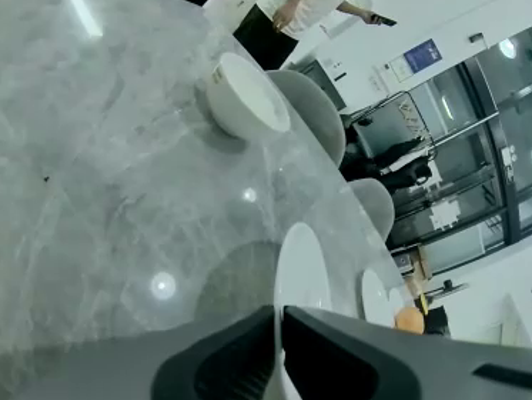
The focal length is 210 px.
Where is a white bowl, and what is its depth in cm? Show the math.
Pixel: (243, 100)
Endpoints: (217, 68), (269, 133)
Size in the image = √((269 - 217)² + (133 - 68)²) = 83 px
Physical size ≈ 7.4 cm
Distance from the camera = focal length × physical size / size in the image = 210 × 7.4 / 83 = 18.7 cm
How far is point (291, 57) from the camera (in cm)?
223.9
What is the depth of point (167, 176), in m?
0.138
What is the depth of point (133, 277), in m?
0.095
